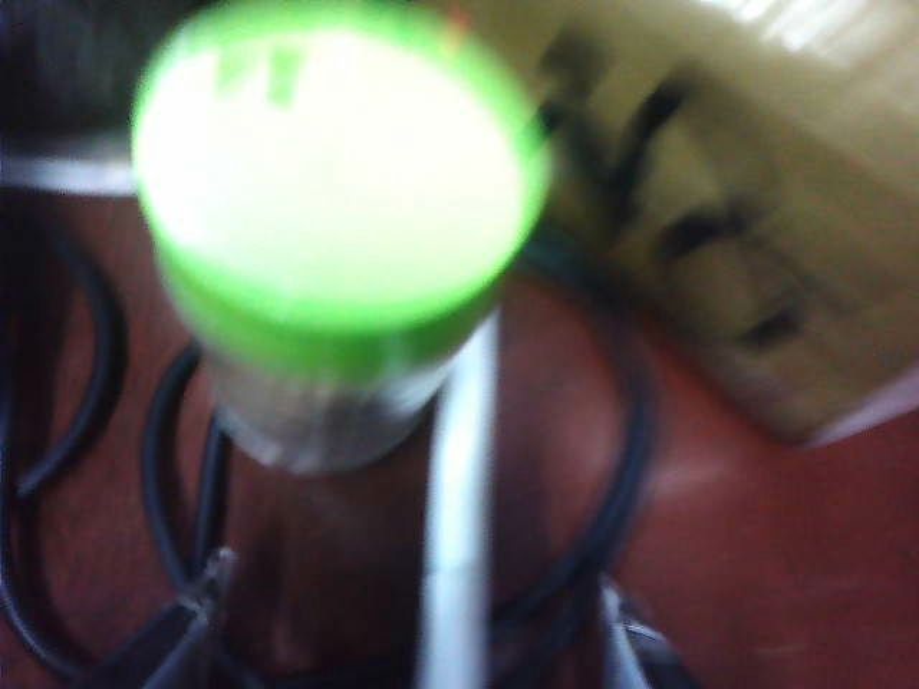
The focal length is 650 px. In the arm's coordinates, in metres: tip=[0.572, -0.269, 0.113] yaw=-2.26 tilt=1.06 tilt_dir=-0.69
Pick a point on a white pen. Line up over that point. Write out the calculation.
White pen: pixel (460, 503)
Spot straight below the gripper: (418, 639)
Gap right in the image ≈ 0.007 m
Gap up in the image ≈ 0.024 m
Image right, in the arm's axes = (cos(yaw), sin(yaw)) = (cos(-2.26), sin(-2.26)) = (-0.636, -0.772)
Image up, in the arm's axes = (-sin(yaw), cos(yaw)) = (0.772, -0.636)
Move = gap right · image right + gap up · image up = 0.007 · (-0.636, -0.772) + 0.024 · (0.772, -0.636) = (0.014, -0.021) m
Goal = tip + move = (0.572, -0.269) + (0.014, -0.021) = (0.586, -0.290) m
Distance to move = √(0.014² + (-0.021)²) = 0.025 m
Lined up before the move (within 0.02 m)? 0.025 ≥ 0.02, so no
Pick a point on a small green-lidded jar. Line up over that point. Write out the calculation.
Small green-lidded jar: pixel (338, 188)
Spot straight below the gripper: (418, 639)
Gap right in the image ≈ -0.008 m
Gap up in the image ≈ 0.038 m
Image right, in the arm's axes = (cos(yaw), sin(yaw)) = (cos(-2.26), sin(-2.26)) = (-0.636, -0.772)
Image up, in the arm's axes = (-sin(yaw), cos(yaw)) = (0.772, -0.636)
Move = gap right · image right + gap up · image up = -0.008 · (-0.636, -0.772) + 0.038 · (0.772, -0.636) = (0.034, -0.018) m
Goal = tip + move = (0.572, -0.269) + (0.034, -0.018) = (0.606, -0.287) m
Distance to move = √(0.034² + (-0.018)²) = 0.038 m
Lined up before the move (within 0.02 m)? 0.038 ≥ 0.02, so no
